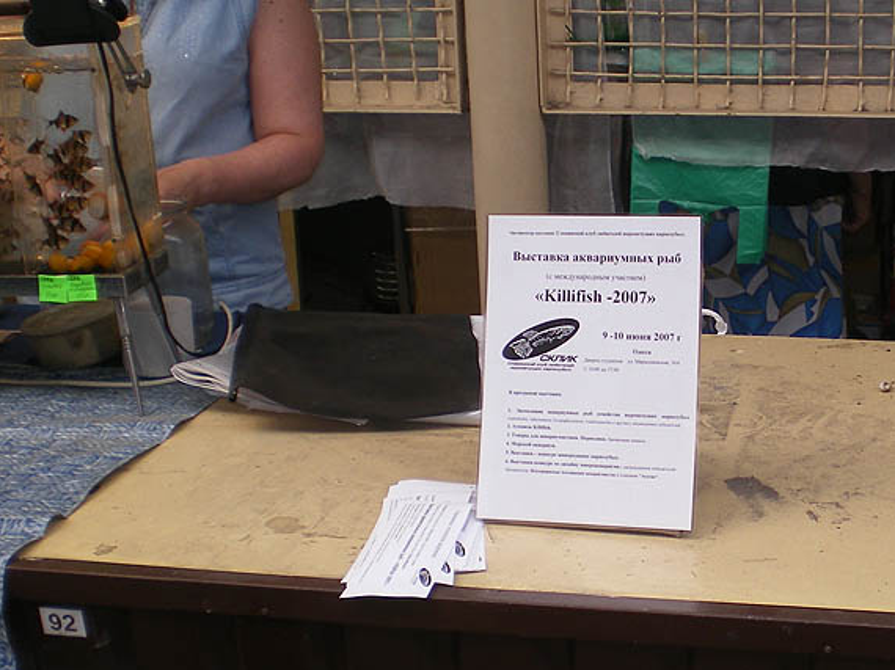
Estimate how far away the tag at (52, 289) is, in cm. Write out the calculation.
Edge pixels: (37, 289), (67, 289)
Actual span ≈ 3.6 cm
Span in the image = 67 - 37 = 30 px
Focal length ≈ 1100 px
Distance from the camera = focal length · actual span / span in the image = 1100 · 3.6 / 30 = 132.0 cm
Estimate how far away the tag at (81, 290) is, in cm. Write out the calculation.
Edge pixels: (67, 288), (98, 288)
Actual span ≈ 3.7 cm
Span in the image = 98 - 67 = 31 px
Distance from the camera = focal length · actual span / span in the image = 1100 · 3.7 / 31 = 131.3 cm
